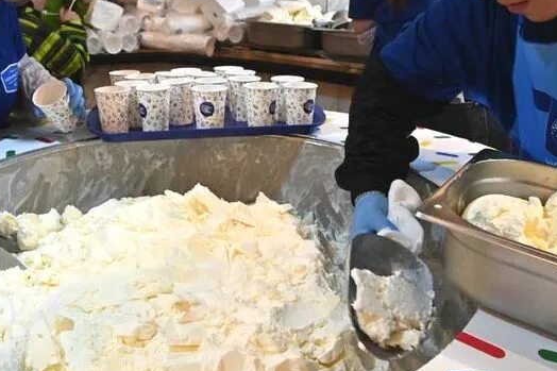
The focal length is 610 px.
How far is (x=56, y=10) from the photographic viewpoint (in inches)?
125

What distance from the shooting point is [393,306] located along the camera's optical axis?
1.07m

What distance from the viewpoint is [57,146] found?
1660 millimetres

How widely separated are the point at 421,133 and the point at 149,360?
1.02 meters

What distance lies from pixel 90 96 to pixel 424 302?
2.72 meters

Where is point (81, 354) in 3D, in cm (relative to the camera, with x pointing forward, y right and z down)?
(109, -35, 30)

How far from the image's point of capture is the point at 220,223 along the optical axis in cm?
153

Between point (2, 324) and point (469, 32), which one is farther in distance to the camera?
point (469, 32)

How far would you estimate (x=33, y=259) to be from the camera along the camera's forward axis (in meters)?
1.37

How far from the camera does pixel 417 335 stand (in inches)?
42.5

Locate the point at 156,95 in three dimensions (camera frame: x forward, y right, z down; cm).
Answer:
(170, -35, -26)

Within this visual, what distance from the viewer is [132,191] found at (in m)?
1.79

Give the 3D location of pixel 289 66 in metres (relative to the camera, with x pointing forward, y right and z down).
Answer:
(3.42, 0.06, -0.68)

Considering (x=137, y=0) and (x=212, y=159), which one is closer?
(x=212, y=159)

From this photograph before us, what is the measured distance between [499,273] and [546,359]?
0.40 feet

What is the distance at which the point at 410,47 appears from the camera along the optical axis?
4.88ft

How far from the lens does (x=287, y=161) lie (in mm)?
1749

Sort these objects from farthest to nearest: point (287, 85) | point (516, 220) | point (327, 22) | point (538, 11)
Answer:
point (327, 22) > point (287, 85) > point (538, 11) > point (516, 220)

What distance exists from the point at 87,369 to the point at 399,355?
1.76ft

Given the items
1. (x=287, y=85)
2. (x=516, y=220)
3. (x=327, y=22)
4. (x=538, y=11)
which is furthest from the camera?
(x=327, y=22)

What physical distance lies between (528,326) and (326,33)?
2647 millimetres

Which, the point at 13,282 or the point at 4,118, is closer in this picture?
the point at 13,282

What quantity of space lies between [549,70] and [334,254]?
72 cm
